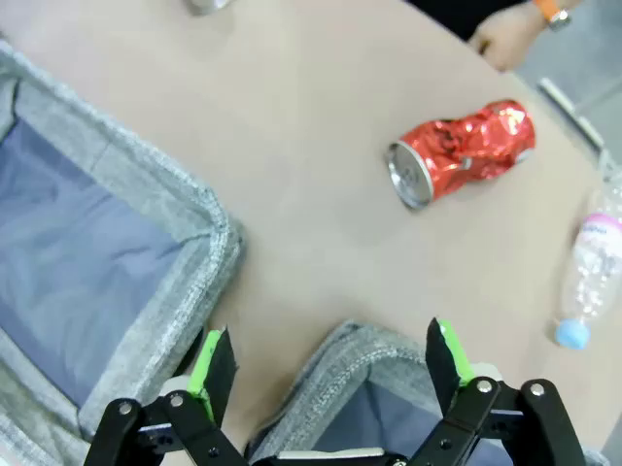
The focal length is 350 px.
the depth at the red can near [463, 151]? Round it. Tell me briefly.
The red can near [463, 151] sits 23 centimeters from the camera.

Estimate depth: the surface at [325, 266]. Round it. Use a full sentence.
From where the picture was taken, the surface at [325, 266] is about 25 centimeters away.

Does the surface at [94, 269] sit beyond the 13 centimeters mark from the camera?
Yes

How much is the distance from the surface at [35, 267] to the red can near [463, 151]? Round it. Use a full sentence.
The surface at [35, 267] and the red can near [463, 151] are 33 centimeters apart.

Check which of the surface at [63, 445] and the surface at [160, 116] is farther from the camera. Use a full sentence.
Looking at the surface at [63, 445] and the surface at [160, 116], the one further back is the surface at [160, 116].

